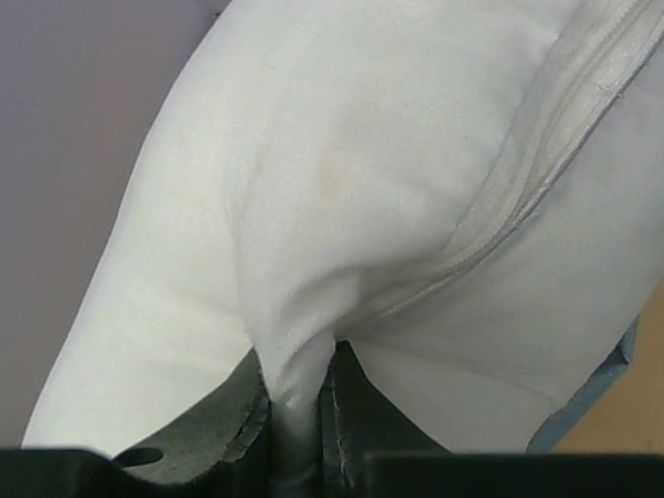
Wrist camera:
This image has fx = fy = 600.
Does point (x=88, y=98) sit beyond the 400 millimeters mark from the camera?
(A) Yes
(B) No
(A)
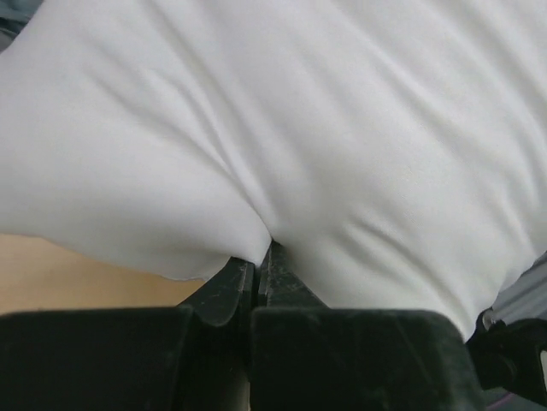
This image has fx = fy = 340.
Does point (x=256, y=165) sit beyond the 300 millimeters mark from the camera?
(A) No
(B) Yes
(A)
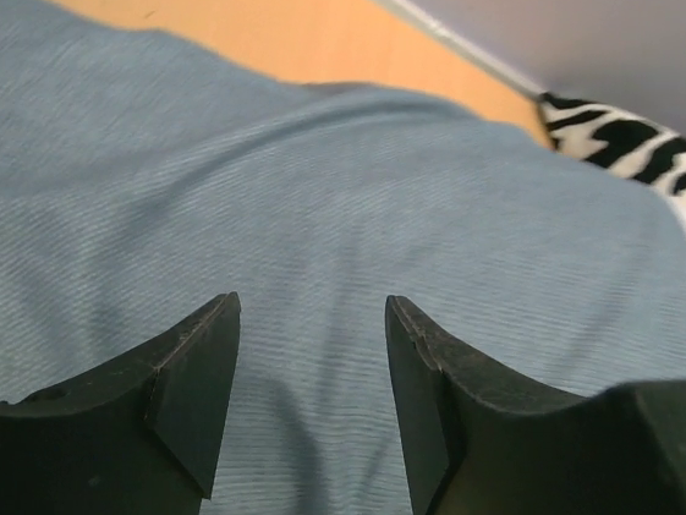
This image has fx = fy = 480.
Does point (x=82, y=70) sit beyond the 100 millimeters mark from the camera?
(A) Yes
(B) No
(A)
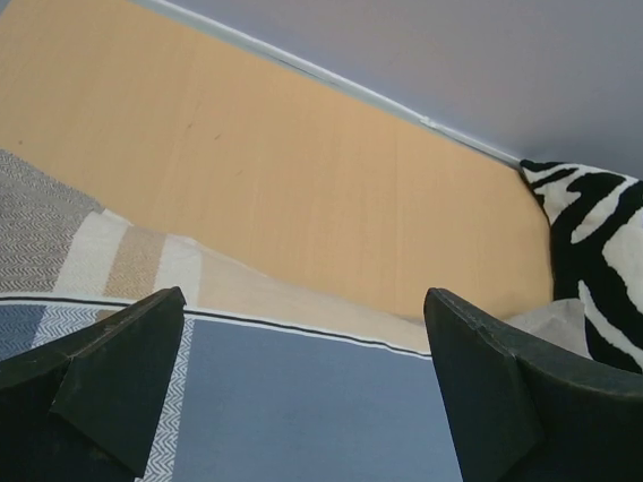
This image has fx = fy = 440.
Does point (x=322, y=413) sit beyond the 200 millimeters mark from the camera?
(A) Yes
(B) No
(A)
